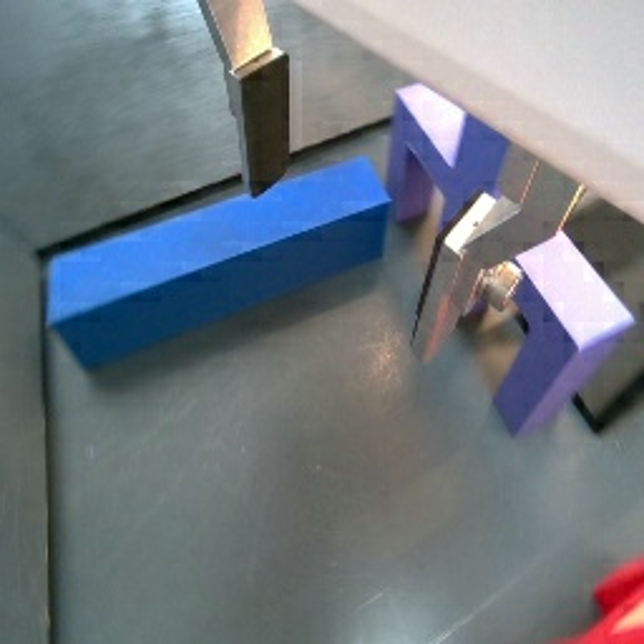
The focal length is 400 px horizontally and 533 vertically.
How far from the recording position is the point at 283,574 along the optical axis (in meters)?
0.184

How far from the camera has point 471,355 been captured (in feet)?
0.775

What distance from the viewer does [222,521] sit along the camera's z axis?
0.196 m

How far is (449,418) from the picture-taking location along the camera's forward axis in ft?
0.717

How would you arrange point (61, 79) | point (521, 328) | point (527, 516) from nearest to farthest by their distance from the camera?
1. point (527, 516)
2. point (521, 328)
3. point (61, 79)

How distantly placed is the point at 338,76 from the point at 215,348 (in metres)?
0.194

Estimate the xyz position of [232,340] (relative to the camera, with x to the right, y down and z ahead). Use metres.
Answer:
(-0.050, 0.007, 0.244)

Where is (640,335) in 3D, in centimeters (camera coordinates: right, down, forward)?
(19.6, 0.5, 23.5)

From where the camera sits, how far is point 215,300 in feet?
0.789

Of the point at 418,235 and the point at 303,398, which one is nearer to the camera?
the point at 303,398

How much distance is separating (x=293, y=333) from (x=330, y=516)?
8.7 centimetres

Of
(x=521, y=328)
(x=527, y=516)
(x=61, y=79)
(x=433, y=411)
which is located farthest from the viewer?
(x=61, y=79)

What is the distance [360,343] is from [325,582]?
103 mm

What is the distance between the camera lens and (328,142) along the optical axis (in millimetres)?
330

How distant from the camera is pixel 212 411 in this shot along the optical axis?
0.223 m

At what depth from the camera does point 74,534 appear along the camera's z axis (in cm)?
19.4

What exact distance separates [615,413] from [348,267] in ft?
0.546

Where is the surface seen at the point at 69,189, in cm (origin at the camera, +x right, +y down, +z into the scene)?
(-17.1, -7.1, 27.2)

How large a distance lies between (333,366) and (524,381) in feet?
0.332

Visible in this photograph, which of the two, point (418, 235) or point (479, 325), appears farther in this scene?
point (418, 235)

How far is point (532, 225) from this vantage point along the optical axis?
0.097m

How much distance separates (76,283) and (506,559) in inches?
9.79

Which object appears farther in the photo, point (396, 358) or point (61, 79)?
point (61, 79)
